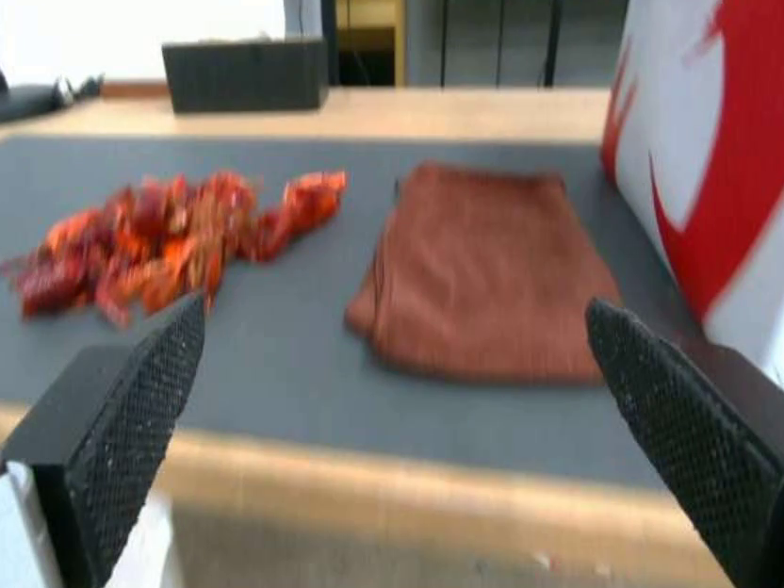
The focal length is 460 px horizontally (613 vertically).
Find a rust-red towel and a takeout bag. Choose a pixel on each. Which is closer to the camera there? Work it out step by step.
Rust-red towel: pixel (486, 267), depth: about 27.9 cm
Takeout bag: pixel (732, 135), depth: about 21.1 cm
Comparison: 21.1 < 27.9
Closer: takeout bag
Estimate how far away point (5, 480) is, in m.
0.065
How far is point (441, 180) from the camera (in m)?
0.351
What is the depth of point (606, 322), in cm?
11.5
